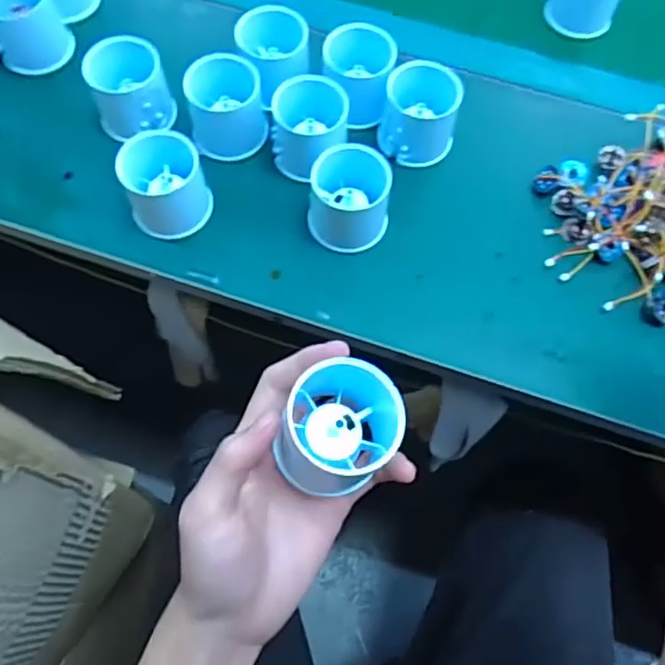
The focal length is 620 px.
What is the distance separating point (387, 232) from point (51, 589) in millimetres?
342

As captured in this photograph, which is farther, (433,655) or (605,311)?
(433,655)

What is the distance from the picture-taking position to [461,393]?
1.849ft

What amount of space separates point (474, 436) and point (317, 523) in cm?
29.6

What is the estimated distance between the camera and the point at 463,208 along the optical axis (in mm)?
456

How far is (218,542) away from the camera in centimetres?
27.3

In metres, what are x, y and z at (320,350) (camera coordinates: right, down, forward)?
(-0.006, 0.008, 0.291)

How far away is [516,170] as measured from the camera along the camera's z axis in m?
0.467

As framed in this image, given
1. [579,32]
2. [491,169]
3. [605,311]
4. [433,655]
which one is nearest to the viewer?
[605,311]

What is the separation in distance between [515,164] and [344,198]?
5.59 inches

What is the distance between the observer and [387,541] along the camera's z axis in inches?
40.86

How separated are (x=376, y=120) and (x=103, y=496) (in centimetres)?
34.4

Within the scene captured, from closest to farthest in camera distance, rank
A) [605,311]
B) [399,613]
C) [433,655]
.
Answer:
[605,311] → [433,655] → [399,613]

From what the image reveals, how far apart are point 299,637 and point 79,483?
10.48 inches

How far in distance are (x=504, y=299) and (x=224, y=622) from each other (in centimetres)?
27.1

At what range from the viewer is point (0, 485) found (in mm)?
320

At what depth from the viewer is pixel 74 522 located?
42.3cm

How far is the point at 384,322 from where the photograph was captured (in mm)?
425

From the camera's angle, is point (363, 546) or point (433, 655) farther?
point (363, 546)

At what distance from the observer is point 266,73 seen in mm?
440

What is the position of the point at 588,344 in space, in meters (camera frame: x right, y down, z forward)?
(0.170, 0.008, 0.411)

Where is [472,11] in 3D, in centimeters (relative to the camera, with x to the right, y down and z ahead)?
(13.4, -30.5, 58.8)
